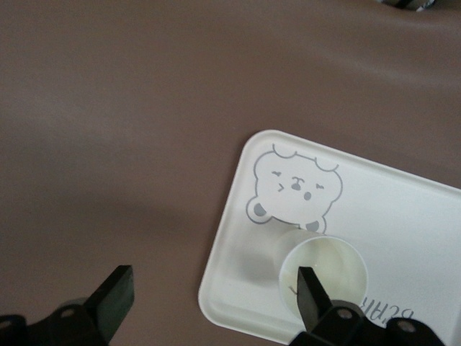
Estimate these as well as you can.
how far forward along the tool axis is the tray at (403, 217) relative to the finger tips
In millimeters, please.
Approximately 155 mm.

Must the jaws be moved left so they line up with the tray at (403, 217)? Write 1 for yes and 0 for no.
0

